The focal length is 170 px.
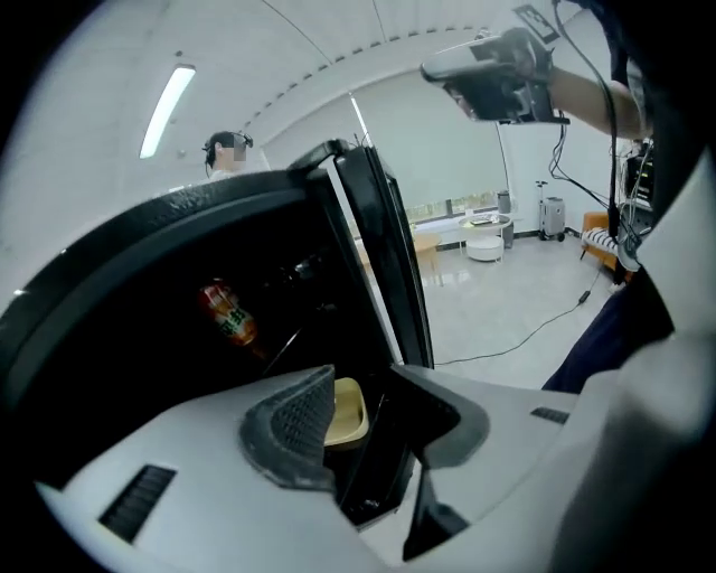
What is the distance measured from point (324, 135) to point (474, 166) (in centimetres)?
217.6

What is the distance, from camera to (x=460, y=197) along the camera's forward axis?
2.041m

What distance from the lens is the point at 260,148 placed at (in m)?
2.167

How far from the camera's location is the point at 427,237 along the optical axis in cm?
158.8

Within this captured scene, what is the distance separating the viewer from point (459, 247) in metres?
2.156

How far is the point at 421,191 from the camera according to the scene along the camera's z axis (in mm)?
2153

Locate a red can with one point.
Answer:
[227, 313]

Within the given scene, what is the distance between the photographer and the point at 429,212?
2.312m

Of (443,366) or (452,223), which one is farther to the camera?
(452,223)

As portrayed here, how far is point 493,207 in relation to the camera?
6.518ft

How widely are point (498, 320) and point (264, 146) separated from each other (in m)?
3.962

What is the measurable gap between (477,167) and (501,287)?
5.583 ft

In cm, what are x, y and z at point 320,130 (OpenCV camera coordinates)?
(-59.0, -228.6, 196.6)

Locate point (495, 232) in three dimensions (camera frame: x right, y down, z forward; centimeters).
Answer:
(166.9, -63.7, 171.7)

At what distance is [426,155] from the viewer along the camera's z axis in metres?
1.867

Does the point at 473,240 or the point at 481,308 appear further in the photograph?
the point at 473,240

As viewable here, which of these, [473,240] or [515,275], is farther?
[473,240]

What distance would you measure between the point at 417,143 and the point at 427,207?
91.1 centimetres
